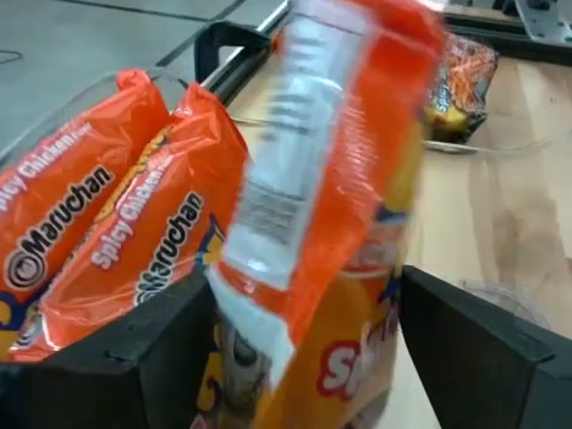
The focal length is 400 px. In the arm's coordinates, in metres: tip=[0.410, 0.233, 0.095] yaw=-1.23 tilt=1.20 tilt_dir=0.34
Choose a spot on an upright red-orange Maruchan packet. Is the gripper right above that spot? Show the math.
Upright red-orange Maruchan packet: at (329, 198)
Spot straight below the gripper: (307, 281)
Gap right in the picture ≈ 0.002 m
Gap up in the picture ≈ -0.009 m (as if seen from straight overhead; perspective puts the point's pixel above the landing spot)
Picture right, in the arm's axes = (cos(yaw), sin(yaw)) = (cos(-1.23), sin(-1.23)) = (0.334, -0.942)
Picture up, in the arm's axes = (-sin(yaw), cos(yaw)) = (0.942, 0.334)
Move = gap right * picture right + gap up * picture up = 0.002 * (0.334, -0.942) + (-0.009) * (0.942, 0.334) = (-0.008, -0.005) m
Target = tip + move = (0.410, 0.233) + (-0.008, -0.005) = (0.402, 0.228) m
Distance to move = sqrt((-0.008)^2 + (-0.005)^2) = 0.009 m
Lined up (within 0.02 m)? 0.009 < 0.02, so yes
